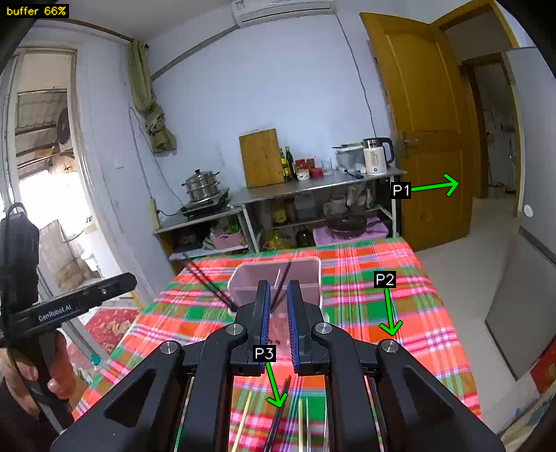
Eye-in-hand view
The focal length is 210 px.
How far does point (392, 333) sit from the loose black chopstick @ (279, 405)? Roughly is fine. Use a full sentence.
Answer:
The real-world distance between the loose black chopstick @ (279, 405) and point (392, 333) is approximately 221 millimeters.
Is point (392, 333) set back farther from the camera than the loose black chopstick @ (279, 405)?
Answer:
Yes.
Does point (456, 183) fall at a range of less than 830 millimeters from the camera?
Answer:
No.
